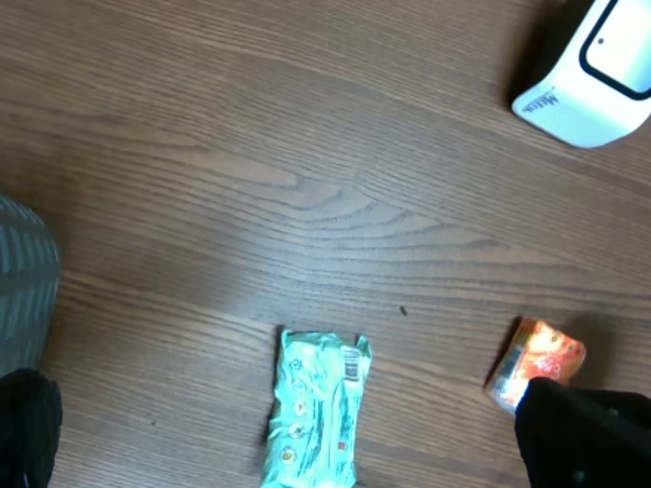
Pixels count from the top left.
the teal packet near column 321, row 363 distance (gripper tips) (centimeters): 29
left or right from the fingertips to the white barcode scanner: right
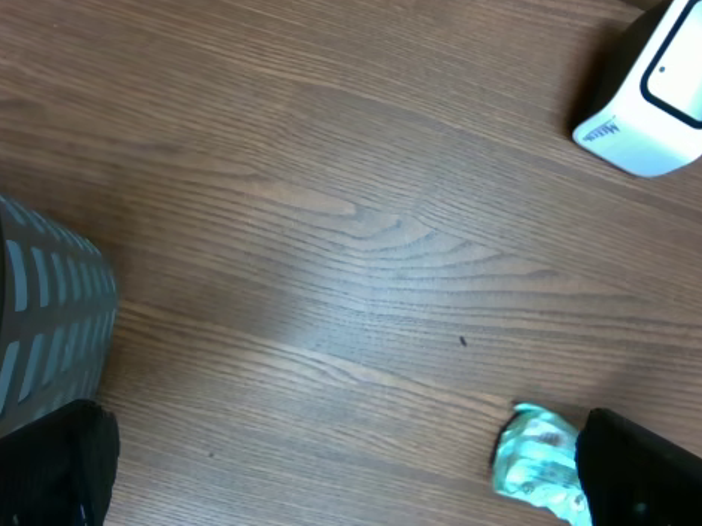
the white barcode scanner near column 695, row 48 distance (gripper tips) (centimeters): 42
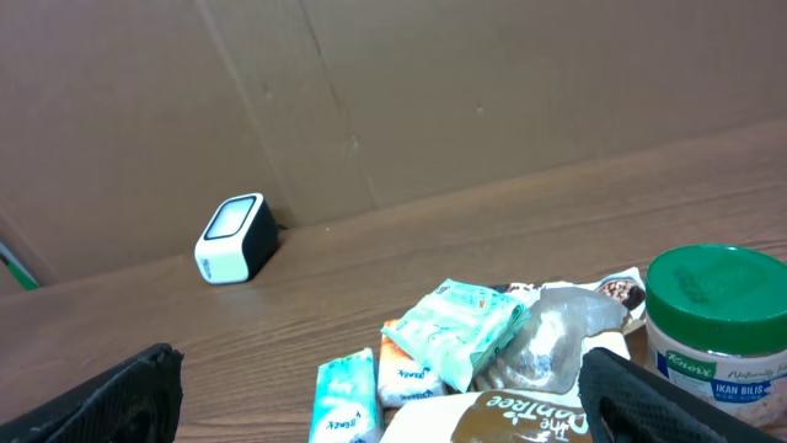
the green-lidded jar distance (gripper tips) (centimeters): 21
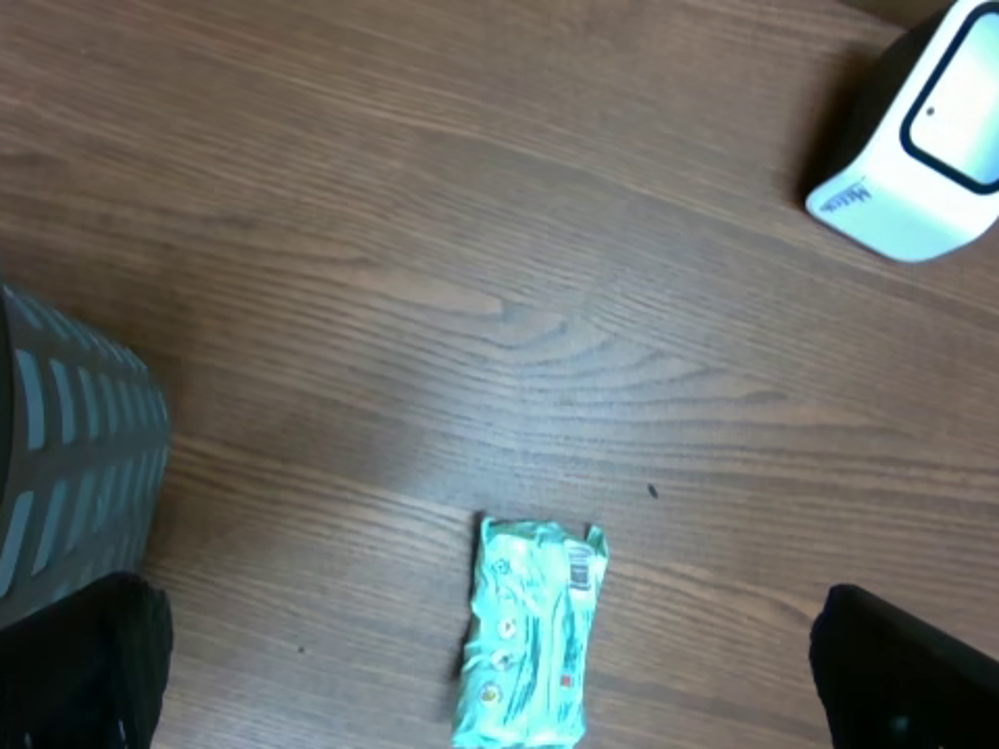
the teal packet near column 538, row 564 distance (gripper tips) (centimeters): 29
